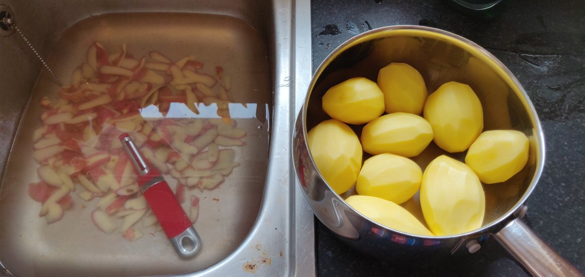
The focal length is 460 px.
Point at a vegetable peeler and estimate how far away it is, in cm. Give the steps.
Pixel: (164, 203)
Edge pixels: (123, 134), (194, 254)
Size in the image = √((194 − 123)² + (254 − 134)²) = 139 px
Real size ≈ 17.3 cm
Depth = focal length × real size ÷ size in the image = 460 × 17.3 ÷ 139 = 57.3 cm
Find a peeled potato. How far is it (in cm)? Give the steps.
Pixel: (387, 214)
Edge pixels: (347, 198), (432, 233)
Size in the image = √((432 − 347)² + (233 − 198)²) = 92 px
Real size ≈ 7.4 cm
Depth = focal length × real size ÷ size in the image = 460 × 7.4 ÷ 92 = 37.0 cm
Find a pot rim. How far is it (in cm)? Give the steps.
Pixel: (479, 55)
Edge pixels: (332, 52), (541, 169)
Size in the image = √((541 − 332)² + (169 − 52)²) = 240 px
Real size ≈ 21.1 cm
Depth = focal length × real size ÷ size in the image = 460 × 21.1 ÷ 240 = 40.4 cm
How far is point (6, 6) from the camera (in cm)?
63.2
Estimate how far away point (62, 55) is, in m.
0.710
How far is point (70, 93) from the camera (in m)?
0.676
